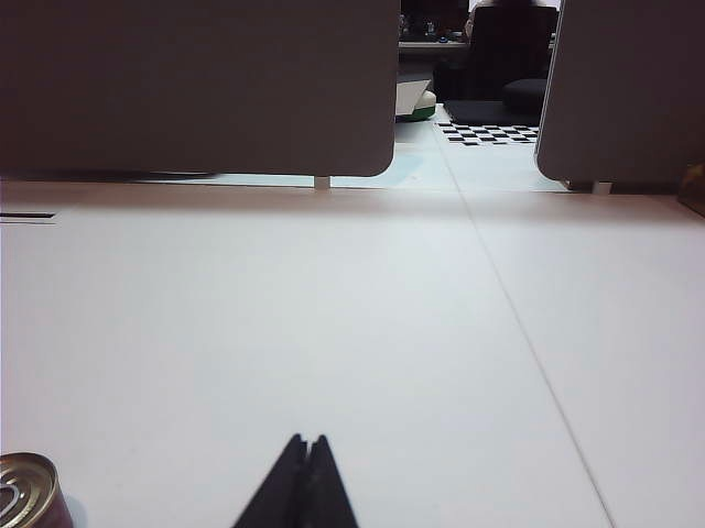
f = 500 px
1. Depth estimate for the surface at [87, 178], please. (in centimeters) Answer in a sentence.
It's about 75.6 cm away.
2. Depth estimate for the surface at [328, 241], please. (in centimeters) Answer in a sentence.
It's about 57.0 cm away.
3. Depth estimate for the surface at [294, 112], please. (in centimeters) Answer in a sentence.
It's about 67.2 cm away.
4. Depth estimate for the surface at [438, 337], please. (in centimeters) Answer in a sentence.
It's about 40.8 cm away.
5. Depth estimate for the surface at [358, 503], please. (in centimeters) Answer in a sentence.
It's about 27.0 cm away.
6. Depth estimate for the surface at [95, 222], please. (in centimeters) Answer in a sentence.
It's about 60.5 cm away.
